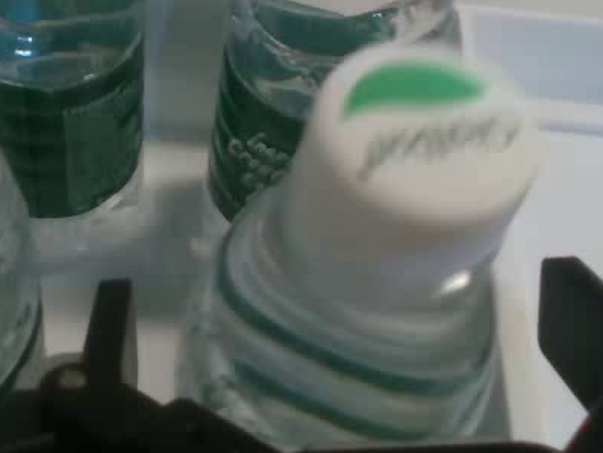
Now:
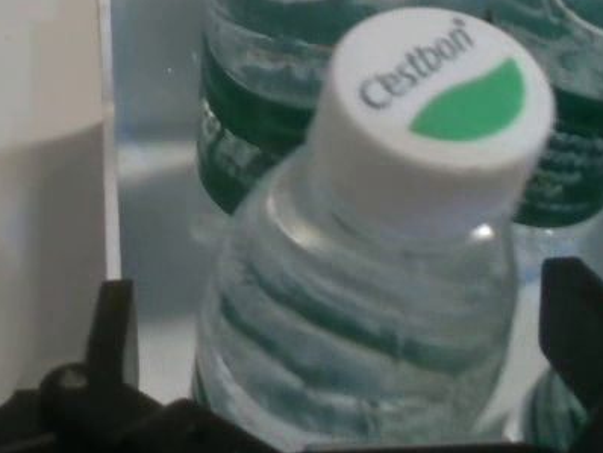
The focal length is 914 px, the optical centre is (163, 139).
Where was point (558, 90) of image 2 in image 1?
[264, 101]
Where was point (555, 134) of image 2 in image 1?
[269, 147]
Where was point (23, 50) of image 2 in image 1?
out of view
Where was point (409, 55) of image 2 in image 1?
out of view
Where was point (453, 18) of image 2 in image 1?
out of view
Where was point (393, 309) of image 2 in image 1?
out of view
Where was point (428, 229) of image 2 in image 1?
out of view
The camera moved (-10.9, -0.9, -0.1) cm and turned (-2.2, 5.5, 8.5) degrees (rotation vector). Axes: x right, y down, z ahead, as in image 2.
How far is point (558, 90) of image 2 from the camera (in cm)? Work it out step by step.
Same point in image 1: (264, 101)
Lens distortion: small
Without the rotation = (264, 101) rotated by (2.2, -5.5, -8.5) degrees = (167, 58)
Disparity in x = 167 - 558 = -391 px
Pixels from centre = 167 - 163 = 4 px
Depth = (focal length * move right - pixels from centre * move ahead) / disparity = (914 * (-10.9) - 4 * (-0.1)) / (-391) = (-9962.6 - (-0.4)) / (-391) = -9962.2 / (-391) = 25.5 cm
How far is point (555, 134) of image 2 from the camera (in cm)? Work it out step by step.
Same point in image 1: (269, 147)
Lens distortion: small
Without the rotation = (269, 147) rotated by (2.2, -5.5, -8.5) degrees = (179, 103)
Disparity in x = 179 - 555 = -376 px
Pixels from centre = 179 - 163 = 16 px
Depth = (focal length * move right - pixels from centre * move ahead) / disparity = (914 * (-10.9) - 16 * (-0.1)) / (-376) = (-9962.6 - (-1.6)) / (-376) = -9961 / (-376) = 26.5 cm
